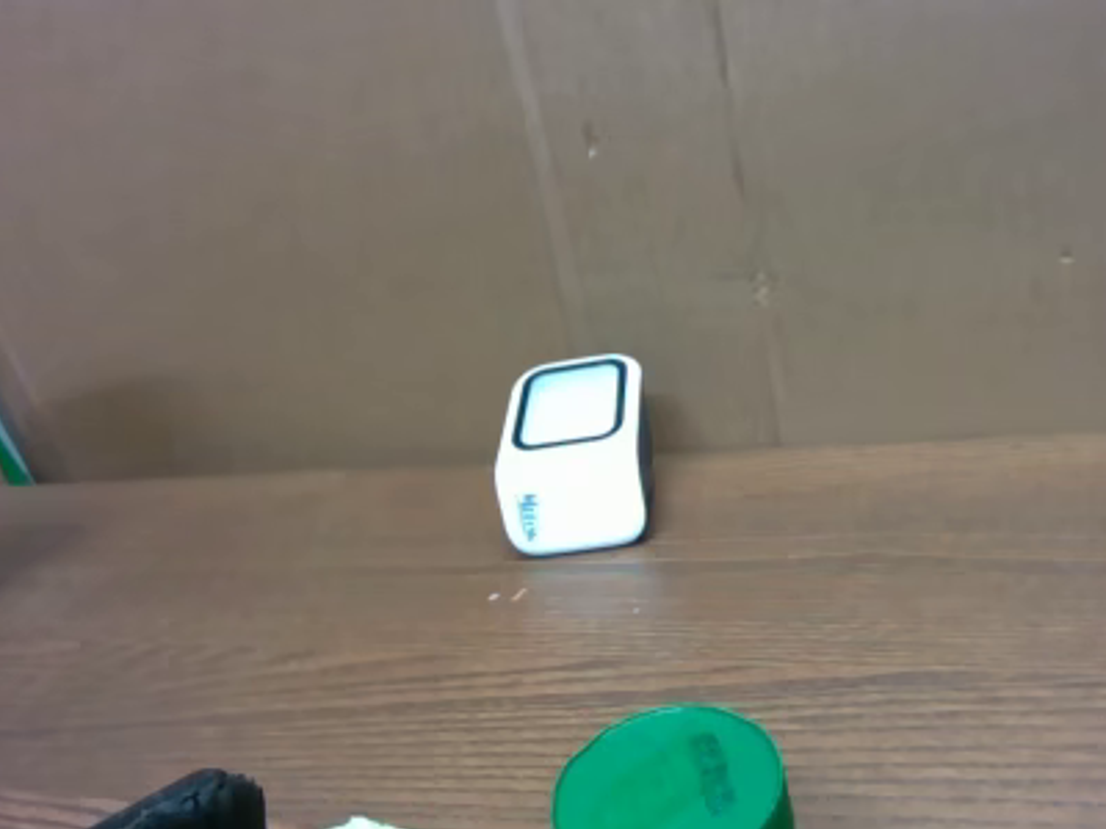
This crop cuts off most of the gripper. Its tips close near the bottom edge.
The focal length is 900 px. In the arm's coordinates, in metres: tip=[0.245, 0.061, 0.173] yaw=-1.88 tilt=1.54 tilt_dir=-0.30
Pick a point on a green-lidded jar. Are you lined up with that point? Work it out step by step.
Green-lidded jar: at (673, 799)
Going straight down, the gripper lands: below the picture
Error right in the picture: about -0.024 m
Error up in the picture: about 0.111 m
Picture right, in the arm's axes = (cos(yaw), sin(yaw)) = (cos(-1.88), sin(-1.88)) = (-0.304, -0.953)
Picture up, in the arm's axes = (-sin(yaw), cos(yaw)) = (0.953, -0.304)
Move = error right * picture right + error up * picture up = -0.024 * (-0.304, -0.953) + 0.111 * (0.953, -0.304) = (0.113, -0.011) m
New position = tip + move = (0.245, 0.061) + (0.113, -0.011) = (0.358, 0.050) m
Length of the move = sqrt(0.113^2 + (-0.011)^2) = 0.114 m
Lined up (within 0.02 m)? 0.114 >= 0.02, so no
